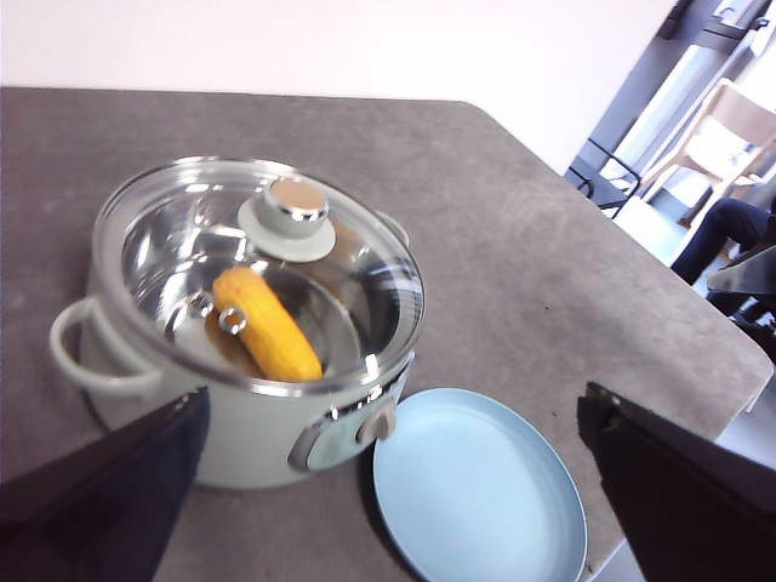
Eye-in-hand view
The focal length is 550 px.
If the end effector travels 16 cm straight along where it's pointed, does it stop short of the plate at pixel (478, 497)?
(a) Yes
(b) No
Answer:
(a) Yes
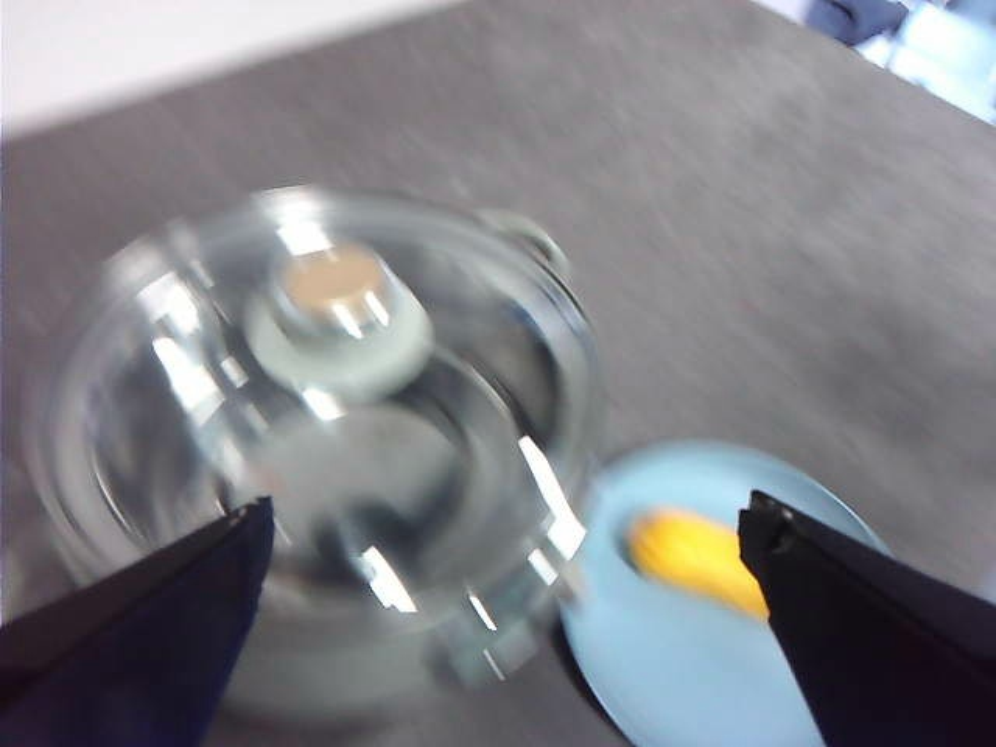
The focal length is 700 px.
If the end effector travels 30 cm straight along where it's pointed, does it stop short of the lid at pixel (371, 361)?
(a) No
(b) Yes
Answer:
(a) No
